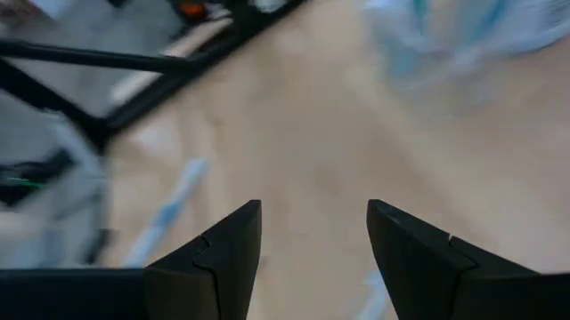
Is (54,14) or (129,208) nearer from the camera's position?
(129,208)

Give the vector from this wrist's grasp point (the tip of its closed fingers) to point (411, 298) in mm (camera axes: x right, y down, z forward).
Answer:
(23, 18, -34)

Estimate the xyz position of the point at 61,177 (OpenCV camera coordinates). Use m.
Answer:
(-0.463, 0.033, 0.584)

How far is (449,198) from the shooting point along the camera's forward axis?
0.244 metres

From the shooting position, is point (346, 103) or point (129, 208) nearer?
point (346, 103)

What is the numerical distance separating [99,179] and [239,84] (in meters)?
0.304

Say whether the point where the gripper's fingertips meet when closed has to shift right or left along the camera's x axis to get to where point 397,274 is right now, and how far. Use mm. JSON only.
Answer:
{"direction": "right", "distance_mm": 22}

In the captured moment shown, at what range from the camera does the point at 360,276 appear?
0.805 feet

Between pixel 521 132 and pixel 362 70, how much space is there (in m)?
0.181

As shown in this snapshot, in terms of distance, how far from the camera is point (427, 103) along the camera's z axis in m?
0.298

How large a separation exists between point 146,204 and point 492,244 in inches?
16.31

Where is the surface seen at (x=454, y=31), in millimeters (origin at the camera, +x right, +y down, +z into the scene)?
(187, -145, 317)

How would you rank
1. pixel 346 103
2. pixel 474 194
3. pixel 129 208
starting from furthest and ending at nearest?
pixel 129 208 → pixel 346 103 → pixel 474 194

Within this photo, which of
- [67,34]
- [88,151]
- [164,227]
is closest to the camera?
[164,227]

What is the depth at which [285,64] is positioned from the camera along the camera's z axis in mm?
439

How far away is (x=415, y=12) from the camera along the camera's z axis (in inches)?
11.01

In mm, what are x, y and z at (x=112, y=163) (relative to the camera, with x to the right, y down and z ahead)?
(-317, 3, 520)

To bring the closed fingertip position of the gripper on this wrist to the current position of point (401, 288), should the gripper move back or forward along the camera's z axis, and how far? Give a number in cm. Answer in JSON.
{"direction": "back", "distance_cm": 2.8}

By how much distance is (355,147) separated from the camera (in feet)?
1.022

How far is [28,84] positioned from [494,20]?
2.085ft

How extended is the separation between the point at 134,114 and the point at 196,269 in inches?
22.50

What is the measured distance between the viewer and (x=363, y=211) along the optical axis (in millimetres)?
272

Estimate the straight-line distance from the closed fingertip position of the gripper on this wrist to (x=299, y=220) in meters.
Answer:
0.193

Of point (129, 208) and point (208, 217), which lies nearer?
point (208, 217)

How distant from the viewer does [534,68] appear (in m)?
0.266

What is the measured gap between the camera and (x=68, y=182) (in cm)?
56.0

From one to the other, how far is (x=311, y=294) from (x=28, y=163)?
67.8 centimetres
